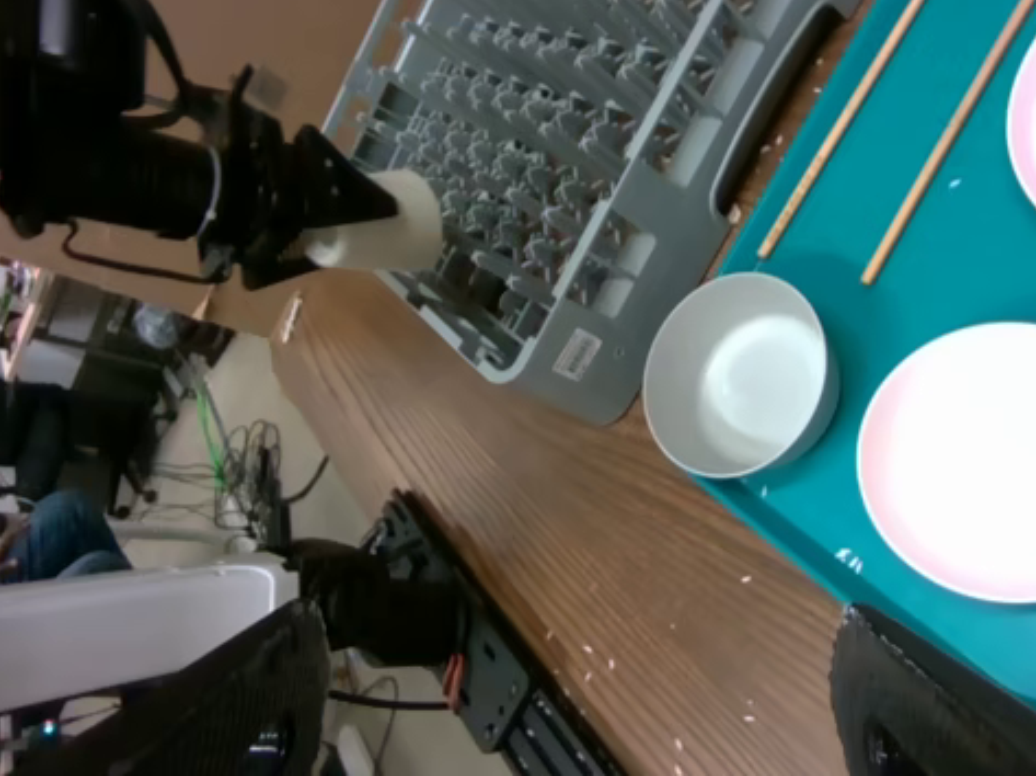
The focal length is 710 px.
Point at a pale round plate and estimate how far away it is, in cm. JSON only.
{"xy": [1013, 454], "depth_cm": 33.0}
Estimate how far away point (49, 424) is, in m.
3.078
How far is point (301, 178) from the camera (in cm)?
42.2
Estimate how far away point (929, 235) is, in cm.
39.4
